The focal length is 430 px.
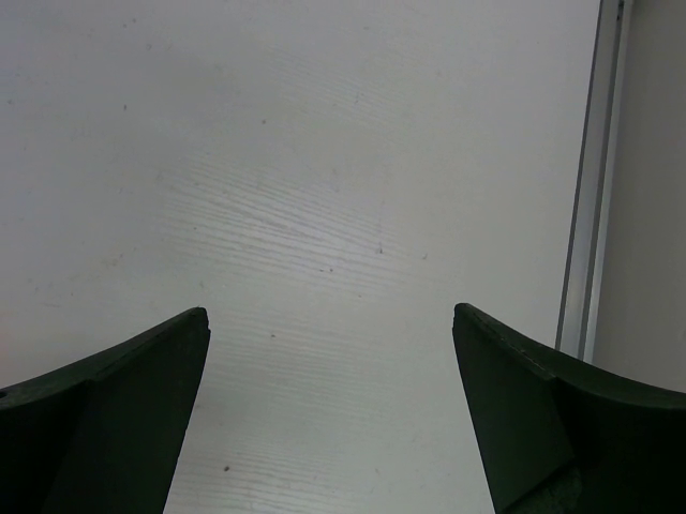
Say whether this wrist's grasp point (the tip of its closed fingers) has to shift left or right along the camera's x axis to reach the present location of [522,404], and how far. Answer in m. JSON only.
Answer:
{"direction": "right", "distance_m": 0.043}

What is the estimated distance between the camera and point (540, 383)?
0.082m

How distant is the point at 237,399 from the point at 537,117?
13.59 inches

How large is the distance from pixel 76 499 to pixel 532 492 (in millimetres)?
89

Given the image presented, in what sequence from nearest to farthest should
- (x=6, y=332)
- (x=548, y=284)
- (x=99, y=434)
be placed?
(x=99, y=434)
(x=6, y=332)
(x=548, y=284)

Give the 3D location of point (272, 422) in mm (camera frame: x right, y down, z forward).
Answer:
(-47, 107, 277)

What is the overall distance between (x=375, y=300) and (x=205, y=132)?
165 mm

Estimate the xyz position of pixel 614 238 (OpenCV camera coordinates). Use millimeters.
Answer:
(271, -22, 421)

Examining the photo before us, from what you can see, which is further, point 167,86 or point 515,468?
point 167,86

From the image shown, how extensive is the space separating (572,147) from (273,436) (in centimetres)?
35.9

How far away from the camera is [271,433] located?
276 millimetres

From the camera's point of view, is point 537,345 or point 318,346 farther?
point 318,346

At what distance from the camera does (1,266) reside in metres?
0.235

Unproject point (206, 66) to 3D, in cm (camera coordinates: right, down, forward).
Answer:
(-9.4, -13.0, 28.3)

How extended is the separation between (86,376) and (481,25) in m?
0.403

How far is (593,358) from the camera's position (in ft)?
1.315

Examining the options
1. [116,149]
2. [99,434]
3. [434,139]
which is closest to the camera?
[99,434]

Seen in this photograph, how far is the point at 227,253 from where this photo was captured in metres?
0.277

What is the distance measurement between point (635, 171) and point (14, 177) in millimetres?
524

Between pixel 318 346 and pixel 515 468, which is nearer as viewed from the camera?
pixel 515 468

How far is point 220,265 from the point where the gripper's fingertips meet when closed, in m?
0.148

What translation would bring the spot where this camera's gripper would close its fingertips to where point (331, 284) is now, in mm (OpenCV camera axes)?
(-4, -2, 150)

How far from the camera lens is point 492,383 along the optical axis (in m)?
0.110

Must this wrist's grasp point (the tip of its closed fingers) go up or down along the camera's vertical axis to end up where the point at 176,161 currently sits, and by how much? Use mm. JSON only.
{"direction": "up", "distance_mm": 83}

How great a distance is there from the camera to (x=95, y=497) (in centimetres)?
8.3

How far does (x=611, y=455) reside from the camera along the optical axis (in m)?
0.060

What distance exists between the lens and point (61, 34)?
0.838 ft
